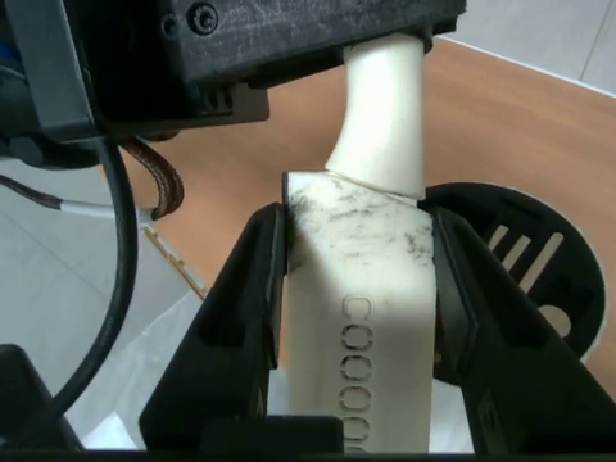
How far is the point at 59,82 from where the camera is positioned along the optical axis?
11.3 cm

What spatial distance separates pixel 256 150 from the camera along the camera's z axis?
2.162 ft

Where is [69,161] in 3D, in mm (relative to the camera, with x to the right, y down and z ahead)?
(-96, -28, 173)

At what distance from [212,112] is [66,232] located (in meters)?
1.07

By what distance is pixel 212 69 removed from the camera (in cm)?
12.0

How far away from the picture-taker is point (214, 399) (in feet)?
0.23

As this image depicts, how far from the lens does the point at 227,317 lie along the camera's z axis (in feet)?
0.29

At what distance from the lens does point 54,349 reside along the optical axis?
1183mm

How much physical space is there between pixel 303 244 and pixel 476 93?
2.106 ft

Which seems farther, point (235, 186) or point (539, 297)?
point (235, 186)

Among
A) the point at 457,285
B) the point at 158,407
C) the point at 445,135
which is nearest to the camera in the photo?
the point at 158,407

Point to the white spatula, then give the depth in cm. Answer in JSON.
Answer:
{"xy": [361, 334], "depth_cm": 11.9}

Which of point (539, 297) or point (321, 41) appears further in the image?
point (539, 297)

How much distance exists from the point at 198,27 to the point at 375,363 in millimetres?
106

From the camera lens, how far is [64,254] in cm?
107.4

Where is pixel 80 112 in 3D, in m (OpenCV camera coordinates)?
(-0.061, -0.032, 0.114)

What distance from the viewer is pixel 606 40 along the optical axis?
56.5cm

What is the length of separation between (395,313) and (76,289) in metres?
1.22
